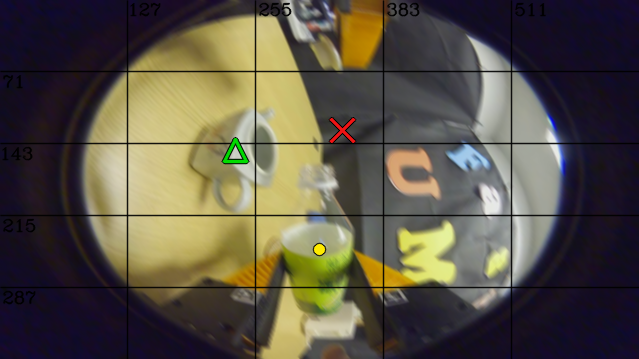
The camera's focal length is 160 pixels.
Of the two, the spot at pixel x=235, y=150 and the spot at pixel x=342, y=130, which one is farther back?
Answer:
The spot at pixel x=342, y=130.
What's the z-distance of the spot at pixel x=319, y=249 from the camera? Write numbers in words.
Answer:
Ten centimetres.
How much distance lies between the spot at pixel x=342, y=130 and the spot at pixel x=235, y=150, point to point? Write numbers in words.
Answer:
Ninety-four centimetres.
